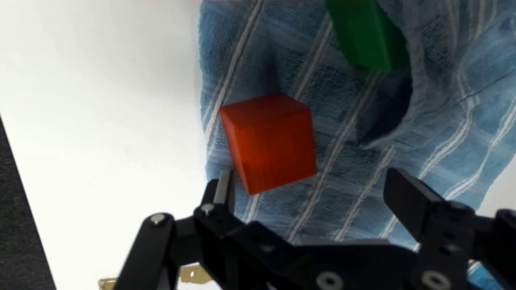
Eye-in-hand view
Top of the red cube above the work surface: 55 mm
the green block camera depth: 173 mm
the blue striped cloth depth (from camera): 284 mm
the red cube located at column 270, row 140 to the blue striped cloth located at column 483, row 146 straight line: 254 mm
